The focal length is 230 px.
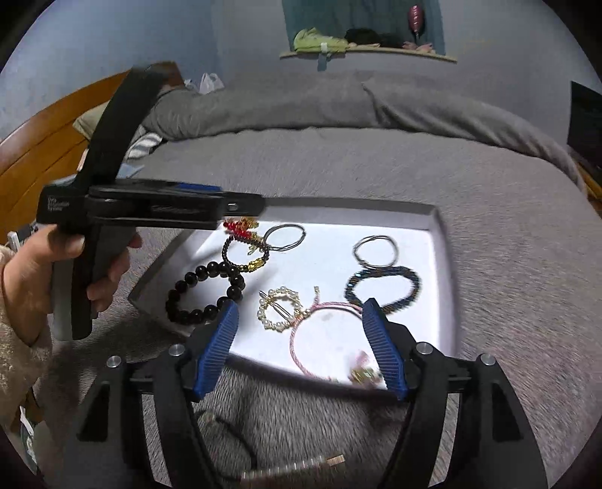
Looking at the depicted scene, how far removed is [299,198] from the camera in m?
0.274

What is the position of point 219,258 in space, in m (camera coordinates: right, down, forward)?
(-0.096, 0.014, 0.272)

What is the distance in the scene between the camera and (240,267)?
246 millimetres

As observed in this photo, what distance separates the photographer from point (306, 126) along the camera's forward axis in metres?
0.627

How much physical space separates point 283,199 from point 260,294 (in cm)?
12.4

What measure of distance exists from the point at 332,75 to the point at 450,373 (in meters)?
1.252

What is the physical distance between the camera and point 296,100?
629mm

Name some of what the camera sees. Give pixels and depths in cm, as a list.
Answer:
- tray [438, 233]: 20.5 cm

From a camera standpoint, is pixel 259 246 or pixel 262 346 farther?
pixel 259 246

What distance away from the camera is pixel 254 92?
0.843 meters

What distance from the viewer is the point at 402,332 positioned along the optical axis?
0.086 meters

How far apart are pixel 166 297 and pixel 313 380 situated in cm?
19.8

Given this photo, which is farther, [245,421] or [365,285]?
[365,285]

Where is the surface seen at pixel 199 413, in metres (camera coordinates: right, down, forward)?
(-0.076, 0.128, 0.132)

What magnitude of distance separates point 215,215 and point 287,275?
0.391 ft

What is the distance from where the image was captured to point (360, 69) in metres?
1.564

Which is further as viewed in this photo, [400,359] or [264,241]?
[264,241]

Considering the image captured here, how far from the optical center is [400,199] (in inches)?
11.68
